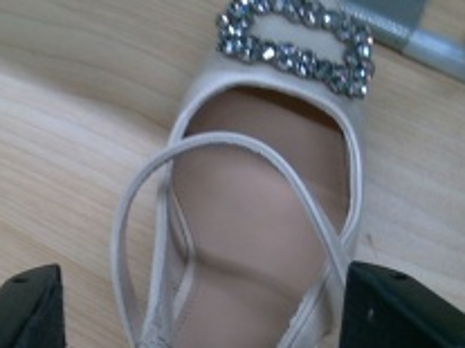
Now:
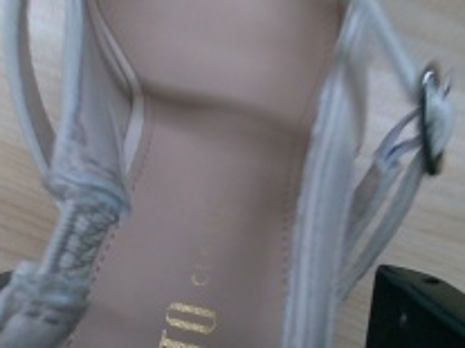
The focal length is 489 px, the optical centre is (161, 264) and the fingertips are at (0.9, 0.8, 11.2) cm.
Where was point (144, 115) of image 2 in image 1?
[194, 275]
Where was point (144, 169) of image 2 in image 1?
[189, 316]
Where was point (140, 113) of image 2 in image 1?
[191, 273]
